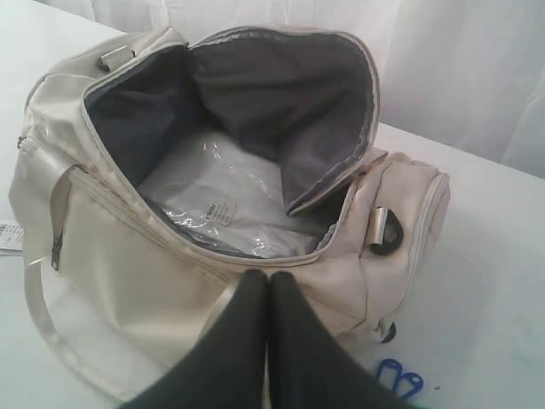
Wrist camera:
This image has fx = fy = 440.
The surface at (66, 285) appears at a camera distance of 50.6 cm.
In this image, the depth of the surface at (331, 22) is roughly 79.6 cm.
The estimated depth of the surface at (121, 233) from the camera is 42.0 cm.
The surface at (478, 340) lies at roughly 48.7 cm from the camera.
Going straight from the surface at (121, 233) to the surface at (527, 188) covers 60.0 cm.
The surface at (264, 302) is at a depth of 9.8 cm.
In camera coordinates, the surface at (41, 170) has a depth of 44.1 cm.
